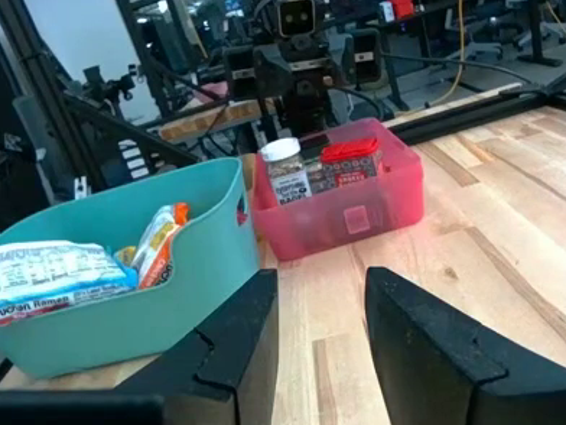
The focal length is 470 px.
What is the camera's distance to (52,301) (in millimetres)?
394

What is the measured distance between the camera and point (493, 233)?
44.7cm

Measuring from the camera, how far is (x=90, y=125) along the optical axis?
0.75 m

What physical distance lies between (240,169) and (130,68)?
2020 mm

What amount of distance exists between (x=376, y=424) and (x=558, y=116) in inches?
22.64

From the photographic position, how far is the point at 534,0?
14.328ft

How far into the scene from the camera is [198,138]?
181.2 cm

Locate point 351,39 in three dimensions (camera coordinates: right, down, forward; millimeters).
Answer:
(80, -200, 548)

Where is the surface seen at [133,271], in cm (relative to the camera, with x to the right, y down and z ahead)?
(-14.1, 5.5, 44.7)

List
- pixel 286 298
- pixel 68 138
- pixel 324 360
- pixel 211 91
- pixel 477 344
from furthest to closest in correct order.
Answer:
1. pixel 211 91
2. pixel 68 138
3. pixel 286 298
4. pixel 324 360
5. pixel 477 344

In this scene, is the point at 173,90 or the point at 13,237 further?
the point at 173,90

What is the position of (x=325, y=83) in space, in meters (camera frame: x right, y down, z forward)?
(0.053, -0.159, 0.582)

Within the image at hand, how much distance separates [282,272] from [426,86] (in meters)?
4.29

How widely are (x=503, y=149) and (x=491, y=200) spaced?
0.506 ft

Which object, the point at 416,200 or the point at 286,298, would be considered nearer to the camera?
the point at 286,298

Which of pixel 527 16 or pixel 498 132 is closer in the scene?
pixel 498 132

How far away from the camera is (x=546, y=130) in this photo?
2.079 ft

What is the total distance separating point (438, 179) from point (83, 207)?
43.4 centimetres

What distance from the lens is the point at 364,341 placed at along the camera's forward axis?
0.36m

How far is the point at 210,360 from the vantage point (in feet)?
0.22

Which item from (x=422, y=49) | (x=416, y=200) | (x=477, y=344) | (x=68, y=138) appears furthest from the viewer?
(x=422, y=49)

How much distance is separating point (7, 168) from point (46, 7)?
195.1cm

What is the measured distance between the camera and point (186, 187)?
1.769 ft
